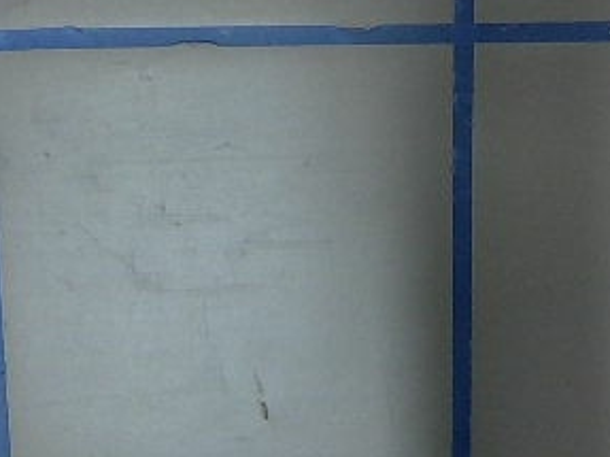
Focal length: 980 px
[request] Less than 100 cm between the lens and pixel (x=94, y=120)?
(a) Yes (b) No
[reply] (a) Yes
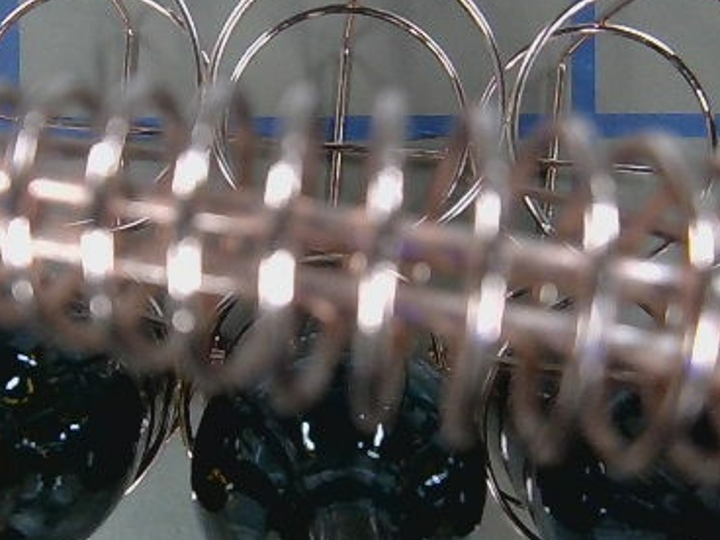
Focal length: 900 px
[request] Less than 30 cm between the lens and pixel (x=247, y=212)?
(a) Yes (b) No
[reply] (a) Yes
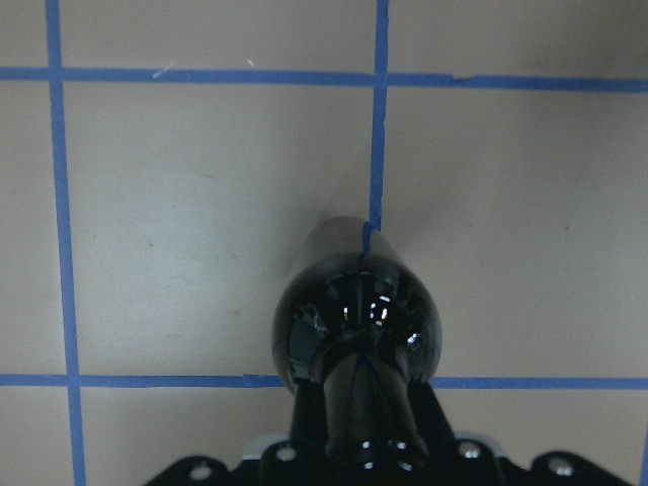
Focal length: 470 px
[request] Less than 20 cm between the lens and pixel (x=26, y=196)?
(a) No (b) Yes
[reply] (a) No
